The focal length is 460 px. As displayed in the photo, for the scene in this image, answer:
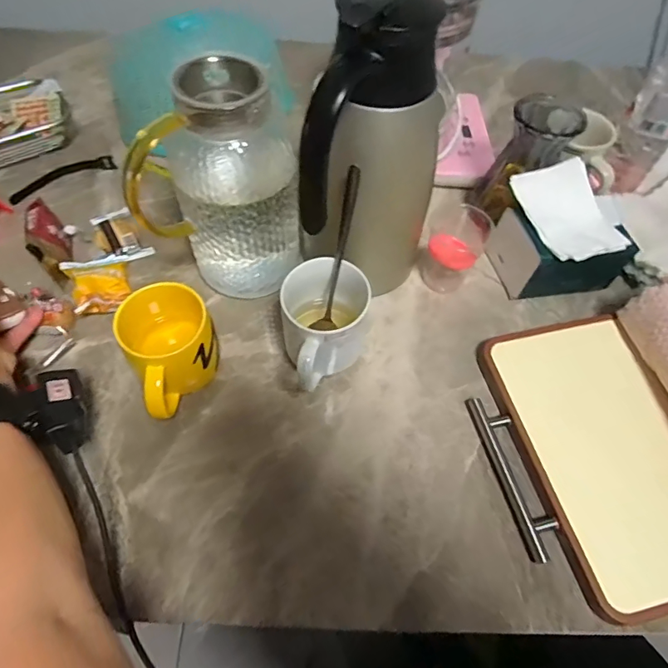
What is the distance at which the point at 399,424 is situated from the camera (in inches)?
17.87

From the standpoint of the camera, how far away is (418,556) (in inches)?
15.55

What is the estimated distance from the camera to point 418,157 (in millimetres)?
433

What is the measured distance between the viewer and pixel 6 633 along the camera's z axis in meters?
0.23

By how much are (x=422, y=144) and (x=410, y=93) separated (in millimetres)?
65

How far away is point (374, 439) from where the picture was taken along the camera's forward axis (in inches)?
17.57

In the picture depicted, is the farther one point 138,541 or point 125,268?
point 125,268

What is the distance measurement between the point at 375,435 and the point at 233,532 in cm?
15.4

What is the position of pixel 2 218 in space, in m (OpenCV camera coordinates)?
(-0.412, -0.144, 0.576)

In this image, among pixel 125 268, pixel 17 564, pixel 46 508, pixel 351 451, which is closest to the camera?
pixel 17 564

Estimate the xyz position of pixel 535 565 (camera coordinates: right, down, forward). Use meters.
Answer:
(0.172, 0.198, 0.395)

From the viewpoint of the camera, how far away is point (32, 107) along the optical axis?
624mm

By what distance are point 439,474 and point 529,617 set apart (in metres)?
0.13

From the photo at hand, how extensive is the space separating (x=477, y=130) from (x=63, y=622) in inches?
27.13

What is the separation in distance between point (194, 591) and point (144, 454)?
128 mm

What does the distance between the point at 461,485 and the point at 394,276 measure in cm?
23.9

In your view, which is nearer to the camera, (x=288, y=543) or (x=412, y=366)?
(x=288, y=543)

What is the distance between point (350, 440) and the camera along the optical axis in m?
0.45

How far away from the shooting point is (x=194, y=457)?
430 millimetres

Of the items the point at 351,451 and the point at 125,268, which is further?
the point at 125,268

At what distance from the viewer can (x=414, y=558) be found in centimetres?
39.3

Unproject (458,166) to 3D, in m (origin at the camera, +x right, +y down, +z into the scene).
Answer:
(0.165, -0.223, 0.616)

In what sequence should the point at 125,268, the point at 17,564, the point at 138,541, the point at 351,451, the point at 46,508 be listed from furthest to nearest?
the point at 125,268
the point at 351,451
the point at 138,541
the point at 46,508
the point at 17,564
